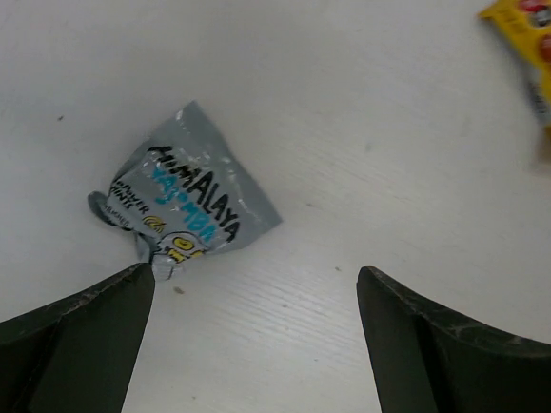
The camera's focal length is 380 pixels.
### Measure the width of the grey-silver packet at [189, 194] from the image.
7.7cm

